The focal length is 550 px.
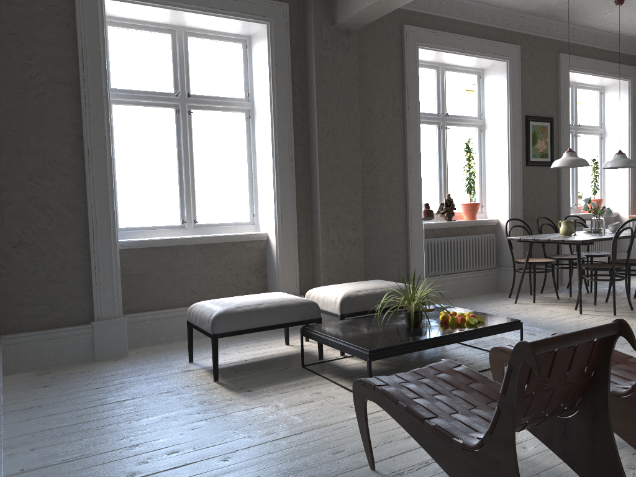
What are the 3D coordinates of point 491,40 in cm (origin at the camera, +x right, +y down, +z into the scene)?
(173, -228, 634)

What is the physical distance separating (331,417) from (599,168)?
686cm

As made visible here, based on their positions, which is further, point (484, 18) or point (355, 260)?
point (484, 18)

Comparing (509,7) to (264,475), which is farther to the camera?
(509,7)

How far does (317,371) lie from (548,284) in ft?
14.2

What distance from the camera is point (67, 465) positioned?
2.49 meters

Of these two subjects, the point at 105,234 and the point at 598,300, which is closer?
the point at 105,234

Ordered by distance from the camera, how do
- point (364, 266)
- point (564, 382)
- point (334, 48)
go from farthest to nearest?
1. point (364, 266)
2. point (334, 48)
3. point (564, 382)

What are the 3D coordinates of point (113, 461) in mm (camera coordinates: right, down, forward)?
(-1043, 1019, 2511)

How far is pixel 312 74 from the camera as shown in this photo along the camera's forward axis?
4.99 m

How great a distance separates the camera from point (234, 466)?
2.42m

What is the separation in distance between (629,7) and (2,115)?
647 cm

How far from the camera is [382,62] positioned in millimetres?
5582

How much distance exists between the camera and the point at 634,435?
7.35 feet

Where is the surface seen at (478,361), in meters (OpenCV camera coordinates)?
(0.96, 0.87, 3.88)

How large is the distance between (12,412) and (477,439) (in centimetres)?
272

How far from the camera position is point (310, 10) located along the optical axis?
4949 mm

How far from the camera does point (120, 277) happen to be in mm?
4535

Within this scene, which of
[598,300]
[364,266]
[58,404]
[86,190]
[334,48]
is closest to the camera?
[58,404]

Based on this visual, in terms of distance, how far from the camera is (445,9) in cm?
597

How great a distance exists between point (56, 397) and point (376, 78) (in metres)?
3.98

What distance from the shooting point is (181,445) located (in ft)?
8.71

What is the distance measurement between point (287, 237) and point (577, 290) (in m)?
3.78
